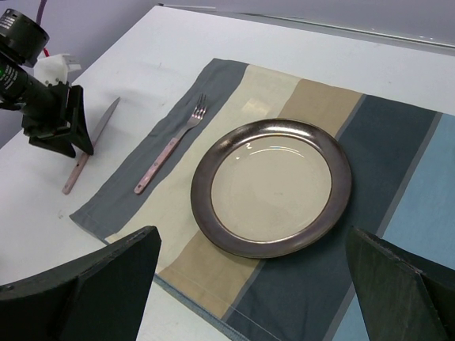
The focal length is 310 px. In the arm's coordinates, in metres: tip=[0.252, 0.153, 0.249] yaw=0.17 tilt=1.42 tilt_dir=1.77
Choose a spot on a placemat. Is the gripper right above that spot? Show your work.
Placemat: pixel (289, 308)
Going straight down, the gripper lands at: (299, 320)
Error right in the picture: about -0.011 m
Error up in the picture: about 0.013 m
Picture right, in the arm's axes = (cos(yaw), sin(yaw)) = (cos(0.17), sin(0.17)) = (0.986, 0.169)
Picture up, in the arm's axes = (-sin(yaw), cos(yaw)) = (-0.169, 0.986)
Move = error right * picture right + error up * picture up = -0.011 * (0.986, 0.169) + 0.013 * (-0.169, 0.986) = (-0.013, 0.011) m
New position = tip + move = (0.252, 0.153) + (-0.013, 0.011) = (0.239, 0.164) m
Distance to move = sqrt((-0.013)^2 + 0.011^2) = 0.017 m
Lined up (within 0.02 m)? 0.017 < 0.02, so yes
